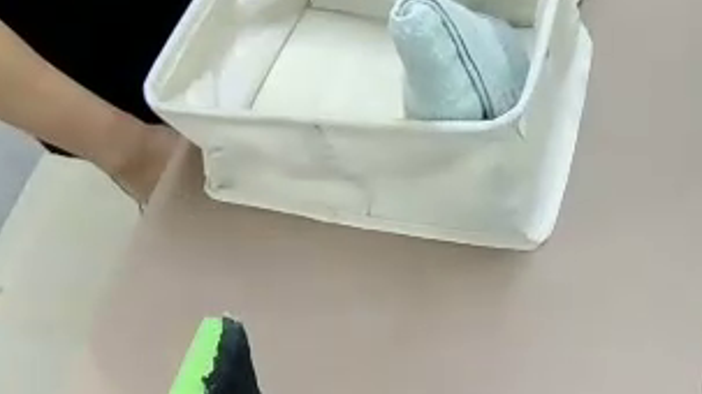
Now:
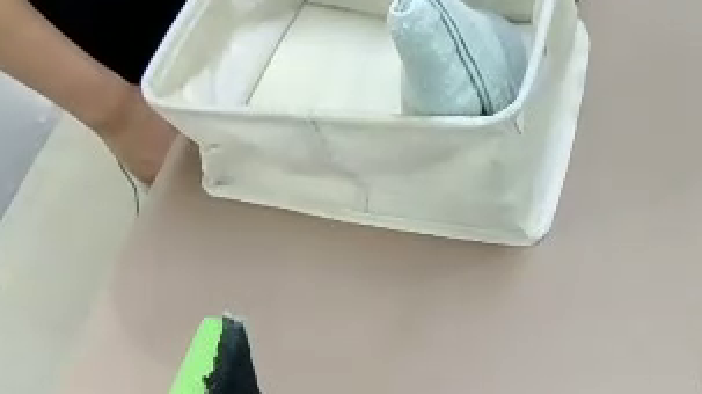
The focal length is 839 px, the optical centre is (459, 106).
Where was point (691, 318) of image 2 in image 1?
[693, 320]
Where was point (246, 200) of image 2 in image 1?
[249, 204]
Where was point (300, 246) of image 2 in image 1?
[302, 250]
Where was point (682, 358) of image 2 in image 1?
[685, 361]
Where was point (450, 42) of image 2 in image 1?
[451, 47]
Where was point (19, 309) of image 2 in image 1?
[22, 312]
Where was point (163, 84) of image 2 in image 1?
[166, 87]
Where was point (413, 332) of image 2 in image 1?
[416, 336]
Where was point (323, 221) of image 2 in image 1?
[325, 225]
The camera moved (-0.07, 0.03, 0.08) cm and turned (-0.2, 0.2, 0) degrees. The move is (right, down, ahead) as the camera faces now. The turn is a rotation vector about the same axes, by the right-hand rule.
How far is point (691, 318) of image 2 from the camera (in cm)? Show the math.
Same point in image 1: (693, 320)
Lens distortion: too large to triangulate
Depth by eye ~ 53.3 cm
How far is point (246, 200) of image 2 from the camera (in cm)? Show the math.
Same point in image 1: (249, 204)
Lens distortion: small
Without the rotation = (249, 204) rotated by (0.2, -0.2, 0) degrees = (246, 201)
Parallax in y = 201 - 200 = 1 px, too small to triangulate
Depth by eye ~ 63.7 cm
